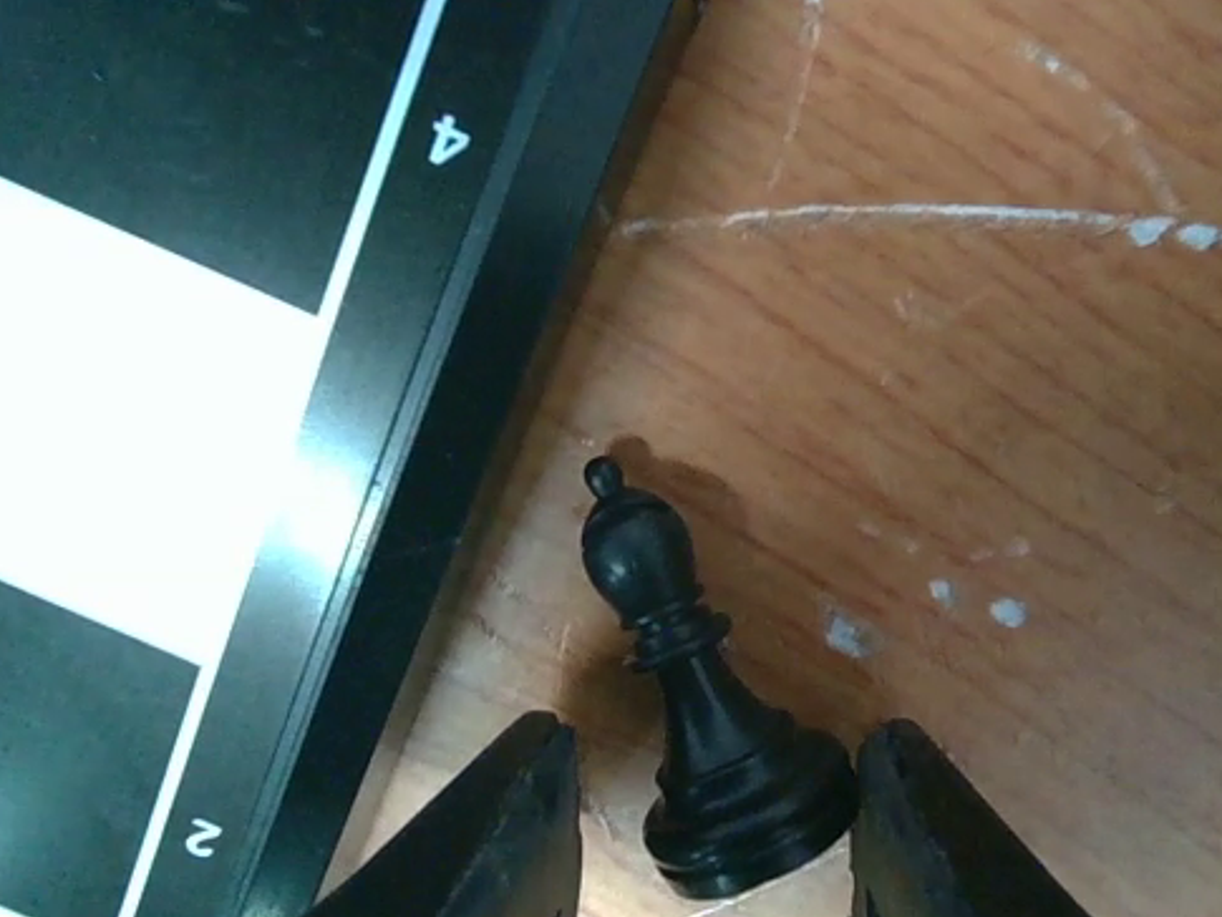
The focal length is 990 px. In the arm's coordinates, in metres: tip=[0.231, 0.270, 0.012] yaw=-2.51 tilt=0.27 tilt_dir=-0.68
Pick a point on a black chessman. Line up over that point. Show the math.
Black chessman: pixel (759, 789)
Going straight down, the gripper lands at: (727, 756)
Error right in the picture ~ 0.003 m
Error up in the picture ~ 0.002 m
Picture right, in the arm's axes = (cos(yaw), sin(yaw)) = (cos(-2.51), sin(-2.51)) = (-0.807, -0.590)
Picture up, in the arm's axes = (-sin(yaw), cos(yaw)) = (0.590, -0.807)
Move = error right * picture right + error up * picture up = 0.003 * (-0.807, -0.590) + 0.002 * (0.590, -0.807) = (-0.001, -0.003) m
New position = tip + move = (0.231, 0.270) + (-0.001, -0.003) = (0.230, 0.267) m
Distance to move = sqrt((-0.001)**2 + (-0.003)**2) = 0.003 m
Lined up before moving (within 0.02 m)? 0.003 < 0.02, so yes
